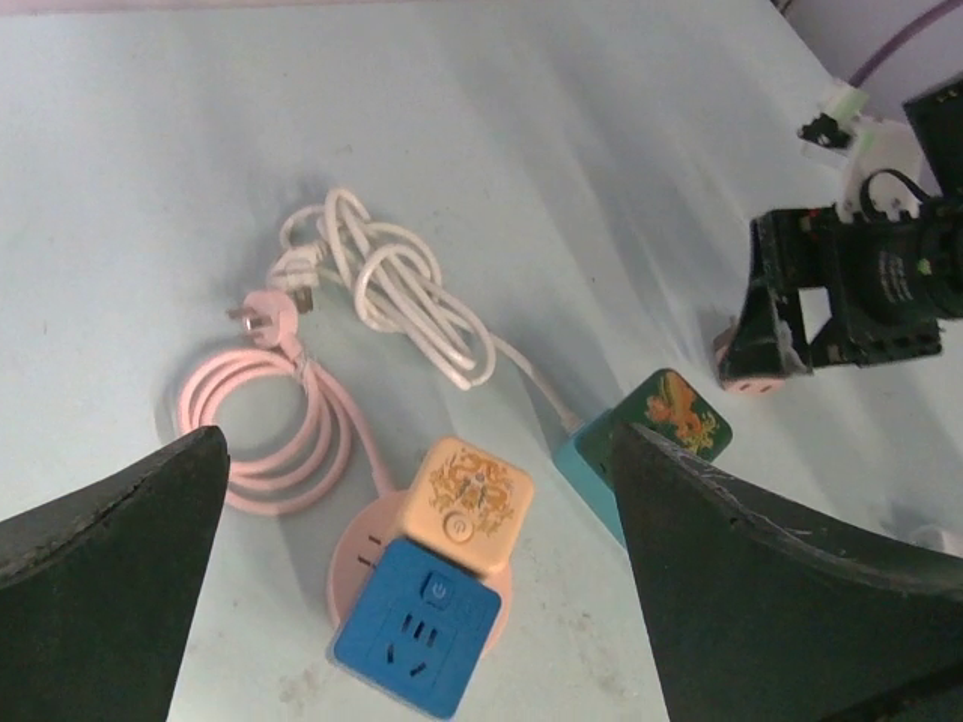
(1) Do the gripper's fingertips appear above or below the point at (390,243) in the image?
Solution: below
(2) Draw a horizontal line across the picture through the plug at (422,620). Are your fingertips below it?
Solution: no
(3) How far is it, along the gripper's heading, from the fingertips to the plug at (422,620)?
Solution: 0.5 inches
